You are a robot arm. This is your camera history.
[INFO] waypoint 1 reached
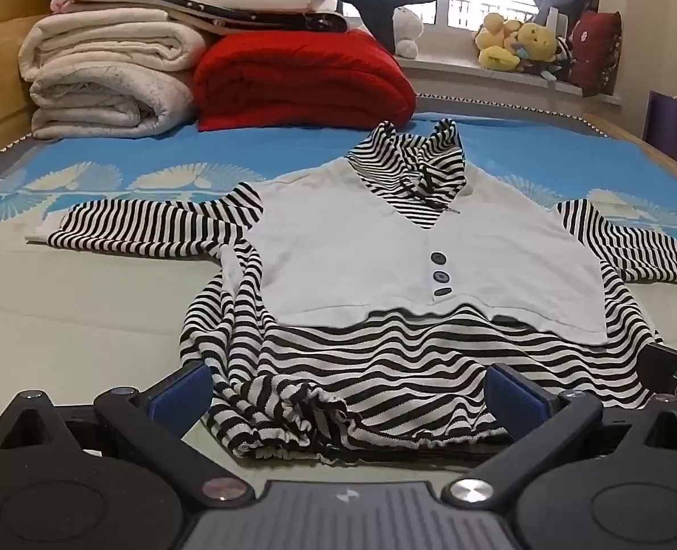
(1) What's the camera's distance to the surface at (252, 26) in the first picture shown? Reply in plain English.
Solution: Roughly 101.3 cm from the viewpoint.
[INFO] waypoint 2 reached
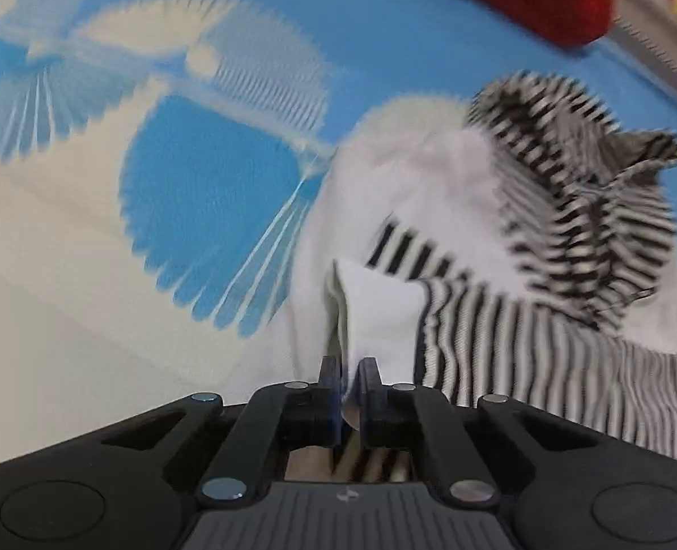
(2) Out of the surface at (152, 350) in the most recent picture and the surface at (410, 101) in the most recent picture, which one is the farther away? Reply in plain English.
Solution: The surface at (410, 101) in the most recent picture, I'd say.
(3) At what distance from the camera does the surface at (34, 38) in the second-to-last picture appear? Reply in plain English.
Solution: About 91.4 cm.
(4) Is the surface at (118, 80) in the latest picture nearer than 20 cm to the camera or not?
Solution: No.
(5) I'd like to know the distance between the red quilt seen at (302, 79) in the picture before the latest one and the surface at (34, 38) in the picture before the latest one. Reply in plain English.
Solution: I get 91.1 cm.
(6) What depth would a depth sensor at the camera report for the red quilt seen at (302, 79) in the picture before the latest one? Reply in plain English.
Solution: Looks like 98.4 cm.
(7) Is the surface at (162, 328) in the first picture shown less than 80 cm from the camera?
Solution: Yes.
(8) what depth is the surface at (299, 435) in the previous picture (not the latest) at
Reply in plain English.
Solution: Estimated at 29.7 cm.
